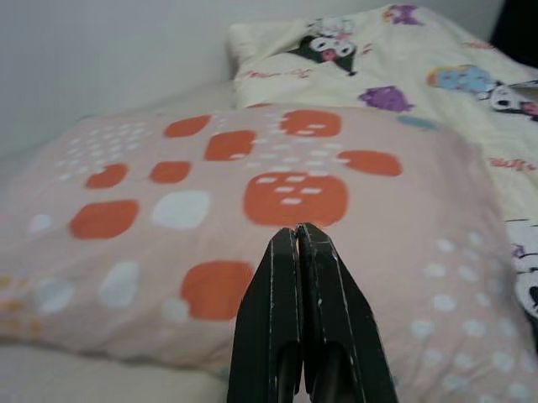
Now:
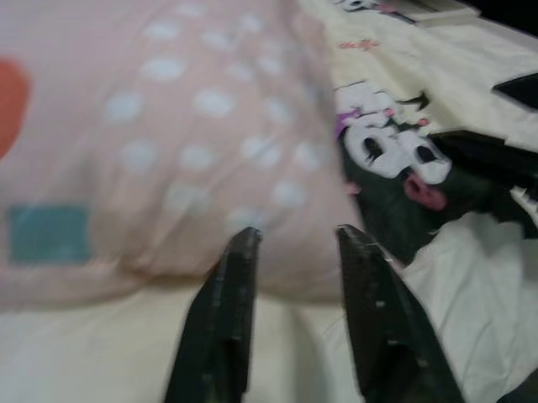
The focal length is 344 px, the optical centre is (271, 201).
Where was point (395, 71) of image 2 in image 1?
out of view
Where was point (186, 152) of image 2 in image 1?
[458, 356]
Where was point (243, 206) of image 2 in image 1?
[490, 392]
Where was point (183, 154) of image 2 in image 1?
[457, 357]
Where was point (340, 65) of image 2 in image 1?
[498, 192]
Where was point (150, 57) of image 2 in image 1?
[434, 289]
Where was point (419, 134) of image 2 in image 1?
out of view
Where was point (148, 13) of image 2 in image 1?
[423, 248]
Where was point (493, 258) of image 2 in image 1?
out of view
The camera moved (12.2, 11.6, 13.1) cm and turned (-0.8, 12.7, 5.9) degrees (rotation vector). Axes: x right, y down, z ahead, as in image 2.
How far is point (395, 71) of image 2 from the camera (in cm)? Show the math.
Match in image 1: out of view, so can't triangulate
Depth: about 40.4 cm
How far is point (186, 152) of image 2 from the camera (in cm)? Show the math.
Match in image 1: (458, 356)
Lens distortion: small
Corrected for the turn = (458, 356) rotated by (0.8, -12.7, -5.9) degrees = (381, 322)
Disparity in x = 381 - 186 = 195 px
Pixels from centre = 381 - 271 = 110 px
Depth = (focal length * move right - pixels from centre * move ahead) / disparity = (344 * 12.2 - 110 * 13.1) / 195 = (4196.8 - 1441) / 195 = 2755.8 / 195 = 14.1 cm
